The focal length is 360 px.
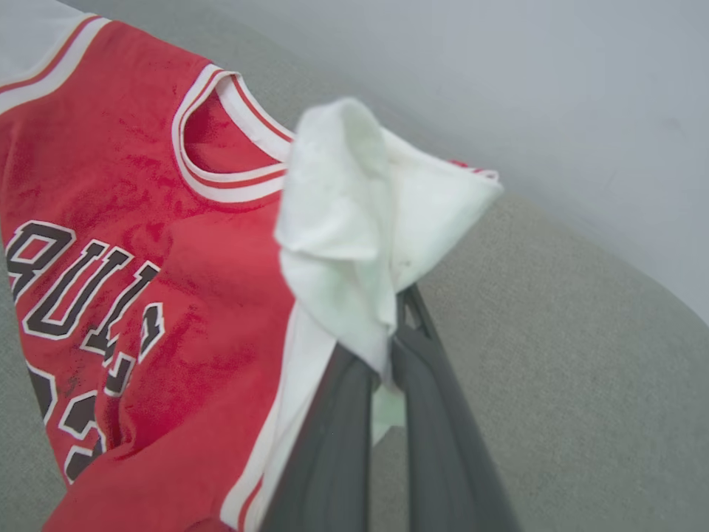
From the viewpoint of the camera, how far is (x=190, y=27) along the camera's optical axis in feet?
1.375

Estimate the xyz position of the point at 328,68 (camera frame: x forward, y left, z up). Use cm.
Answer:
(60.7, 4.4, 33.4)

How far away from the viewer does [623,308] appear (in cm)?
33.2

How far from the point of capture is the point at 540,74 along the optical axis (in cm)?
42.8

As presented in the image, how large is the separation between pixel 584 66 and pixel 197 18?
1.522 feet

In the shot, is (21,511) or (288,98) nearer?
(21,511)

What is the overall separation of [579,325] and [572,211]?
29.1 centimetres

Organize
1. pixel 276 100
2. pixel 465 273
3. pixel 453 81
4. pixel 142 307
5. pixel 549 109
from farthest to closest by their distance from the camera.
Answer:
pixel 453 81 → pixel 549 109 → pixel 276 100 → pixel 465 273 → pixel 142 307

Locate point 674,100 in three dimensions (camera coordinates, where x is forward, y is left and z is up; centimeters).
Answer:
(36.2, -35.8, 18.5)

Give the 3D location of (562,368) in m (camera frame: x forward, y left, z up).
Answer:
(0.287, -0.173, -0.086)

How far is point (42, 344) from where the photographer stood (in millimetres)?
199

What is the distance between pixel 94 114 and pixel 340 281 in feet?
0.803

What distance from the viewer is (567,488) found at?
0.806ft

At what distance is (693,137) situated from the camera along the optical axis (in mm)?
373

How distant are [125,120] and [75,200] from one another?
0.197ft

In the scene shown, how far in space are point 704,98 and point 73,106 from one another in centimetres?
56.9

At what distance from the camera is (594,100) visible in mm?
410

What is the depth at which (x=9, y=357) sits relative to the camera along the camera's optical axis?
9.41 inches

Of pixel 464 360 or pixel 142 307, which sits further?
pixel 464 360

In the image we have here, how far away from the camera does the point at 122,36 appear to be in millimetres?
241

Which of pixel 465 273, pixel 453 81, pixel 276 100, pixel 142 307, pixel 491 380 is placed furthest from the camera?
pixel 453 81

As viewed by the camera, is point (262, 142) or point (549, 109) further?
point (549, 109)

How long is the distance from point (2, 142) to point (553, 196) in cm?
60.4
